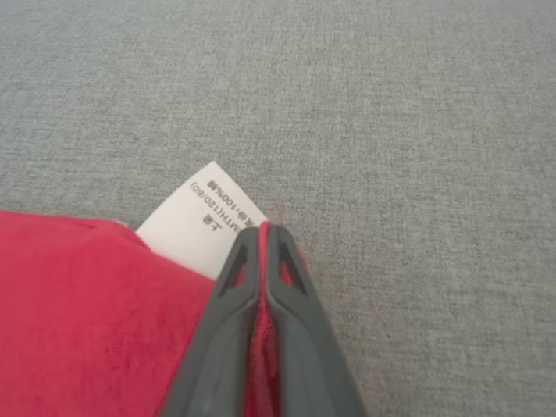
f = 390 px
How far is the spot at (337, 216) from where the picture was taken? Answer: Around 12.3 cm
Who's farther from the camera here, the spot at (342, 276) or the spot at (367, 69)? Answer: The spot at (367, 69)
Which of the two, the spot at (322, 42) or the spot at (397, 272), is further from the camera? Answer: The spot at (322, 42)
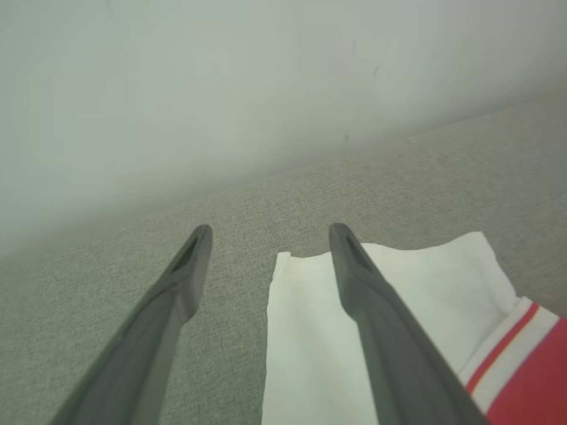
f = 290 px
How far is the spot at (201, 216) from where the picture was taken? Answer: Around 24.2 cm
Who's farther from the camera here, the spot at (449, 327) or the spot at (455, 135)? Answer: The spot at (455, 135)
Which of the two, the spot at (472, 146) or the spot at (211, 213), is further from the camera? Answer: The spot at (472, 146)
